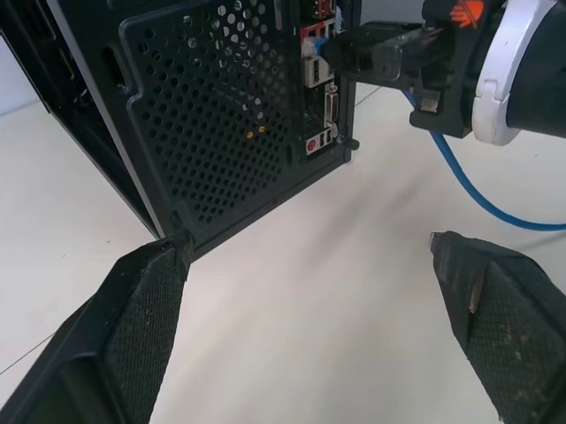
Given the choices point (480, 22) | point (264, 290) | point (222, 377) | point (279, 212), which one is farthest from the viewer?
point (279, 212)

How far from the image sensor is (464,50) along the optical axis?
13.9cm

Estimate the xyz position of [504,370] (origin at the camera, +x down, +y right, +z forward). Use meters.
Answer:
(0.031, 0.044, 0.069)

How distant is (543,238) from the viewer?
24.2cm

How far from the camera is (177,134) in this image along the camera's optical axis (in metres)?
0.19

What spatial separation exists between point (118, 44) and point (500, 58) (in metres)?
0.15

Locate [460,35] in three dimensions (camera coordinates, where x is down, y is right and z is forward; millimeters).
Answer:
(-71, 71, 138)

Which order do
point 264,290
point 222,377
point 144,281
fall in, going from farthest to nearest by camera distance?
point 264,290 → point 222,377 → point 144,281

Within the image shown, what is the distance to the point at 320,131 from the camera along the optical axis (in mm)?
274

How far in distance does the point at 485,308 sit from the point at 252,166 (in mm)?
189

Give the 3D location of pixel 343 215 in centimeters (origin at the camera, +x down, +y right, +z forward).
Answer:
(0.1, 4.7, 27.5)

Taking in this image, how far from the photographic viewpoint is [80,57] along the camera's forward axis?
149 millimetres

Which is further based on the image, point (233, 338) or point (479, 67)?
point (233, 338)

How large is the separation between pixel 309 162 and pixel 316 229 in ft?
0.19

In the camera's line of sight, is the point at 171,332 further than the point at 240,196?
No

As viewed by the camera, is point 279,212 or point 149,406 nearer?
point 149,406

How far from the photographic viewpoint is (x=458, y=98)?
0.486 feet

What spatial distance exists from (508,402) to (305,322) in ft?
0.50

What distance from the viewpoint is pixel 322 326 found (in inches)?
8.27

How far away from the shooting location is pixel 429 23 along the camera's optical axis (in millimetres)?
146

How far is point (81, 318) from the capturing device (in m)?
0.06

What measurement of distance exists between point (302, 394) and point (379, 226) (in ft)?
0.44

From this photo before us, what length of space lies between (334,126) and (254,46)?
0.342ft
